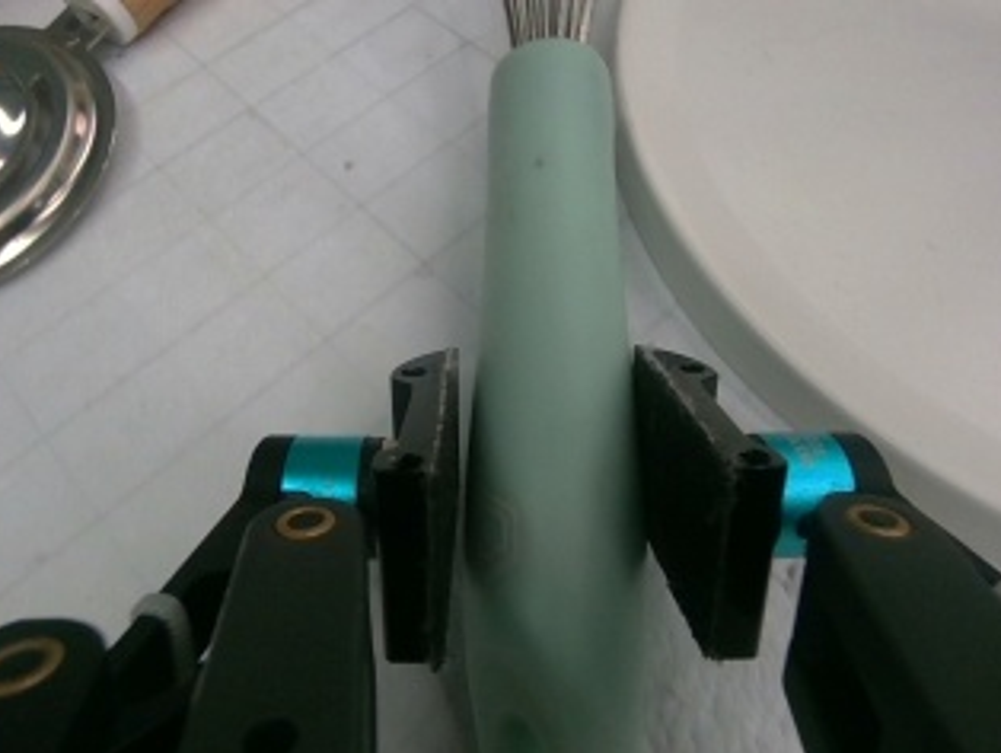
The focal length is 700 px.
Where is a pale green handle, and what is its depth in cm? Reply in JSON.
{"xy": [553, 508], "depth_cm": 8.0}
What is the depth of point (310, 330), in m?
0.13
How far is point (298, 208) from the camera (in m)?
0.14
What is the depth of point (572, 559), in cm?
7.8
